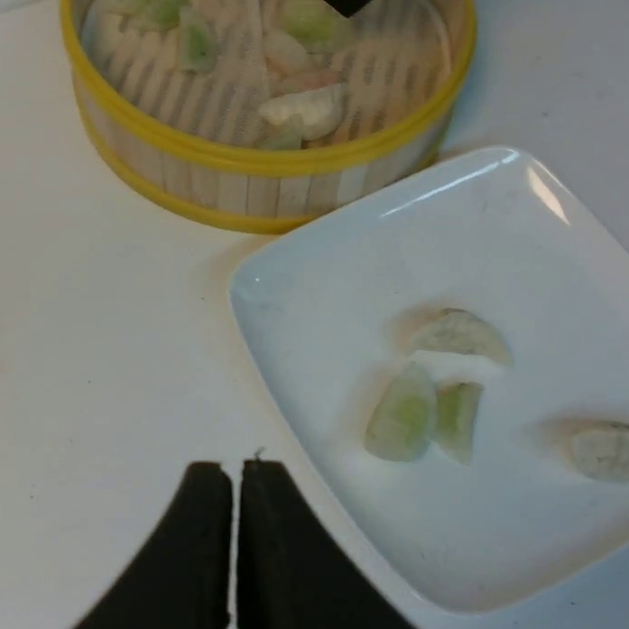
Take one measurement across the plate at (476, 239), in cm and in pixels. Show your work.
Actual size ~ 24.0 cm
Edges: (397, 184), (602, 558)
Apparent size = sqrt((602 - 397)**2 + (558 - 184)**2) = 426 px
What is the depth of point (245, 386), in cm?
45.9
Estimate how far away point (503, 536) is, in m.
0.42
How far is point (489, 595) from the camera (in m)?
0.41
